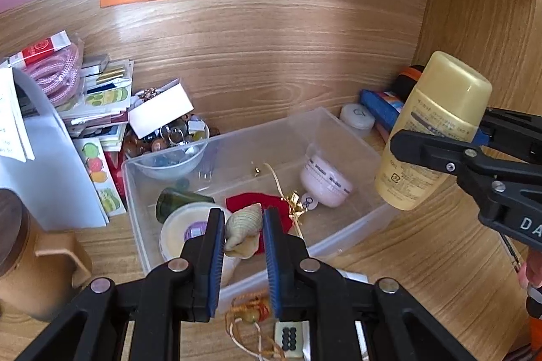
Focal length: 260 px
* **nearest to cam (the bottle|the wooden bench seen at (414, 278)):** The bottle
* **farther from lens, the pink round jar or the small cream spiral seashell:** The pink round jar
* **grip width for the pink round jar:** 0.04 m
